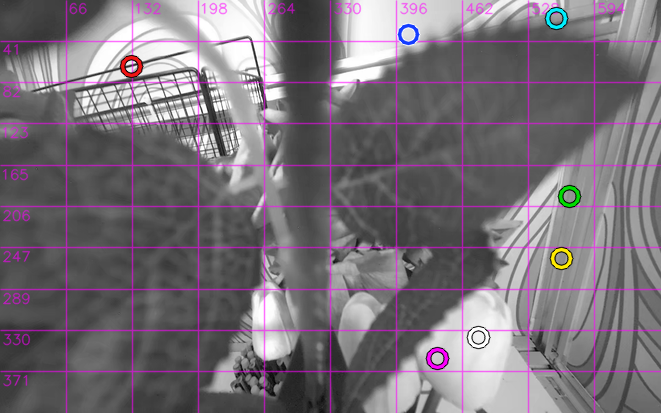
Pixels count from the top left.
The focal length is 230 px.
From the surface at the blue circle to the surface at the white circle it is 14.3 in.
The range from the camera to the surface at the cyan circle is 10.6 in.
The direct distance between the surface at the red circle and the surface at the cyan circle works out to 23.5 in.
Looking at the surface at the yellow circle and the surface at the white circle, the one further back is the surface at the yellow circle.
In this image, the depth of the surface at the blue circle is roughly 12.6 in.
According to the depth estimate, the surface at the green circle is 13.5 in from the camera.
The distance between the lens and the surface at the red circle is 15.0 in.
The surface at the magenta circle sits 3.6 in from the camera.
